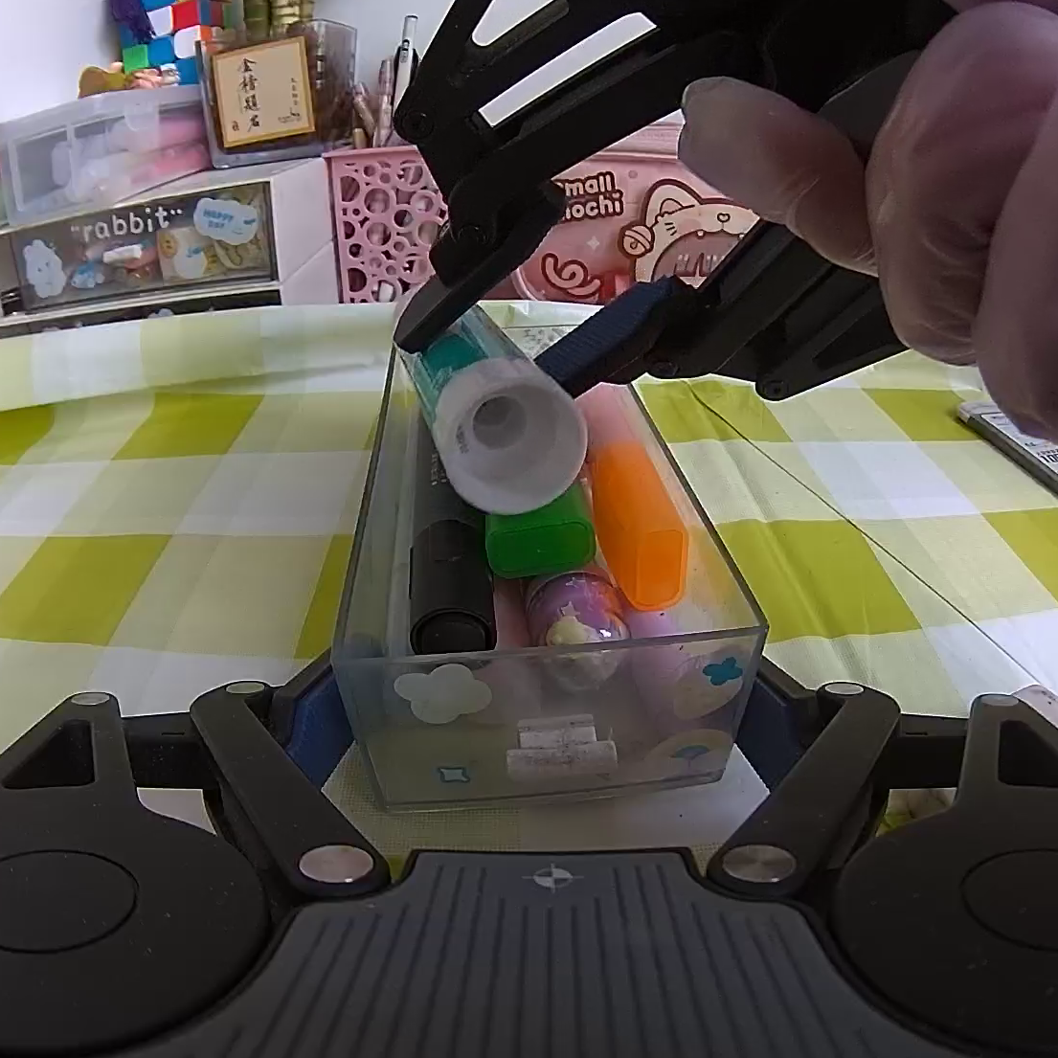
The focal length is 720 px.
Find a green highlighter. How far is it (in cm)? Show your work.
Position in the image: (551, 538)
Endpoints: (485, 555), (591, 520)
Apparent size = sqrt((591 - 485)**2 + (555 - 520)**2) = 112 px
Real size ~ 2.3 cm
Depth = focal length * real size / apparent size = 720 * 2.3 / 112 = 14.8 cm
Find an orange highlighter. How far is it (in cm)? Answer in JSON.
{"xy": [641, 534], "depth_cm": 15.5}
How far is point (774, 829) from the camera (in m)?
0.06
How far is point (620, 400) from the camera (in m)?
0.21
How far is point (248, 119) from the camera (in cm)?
32.9
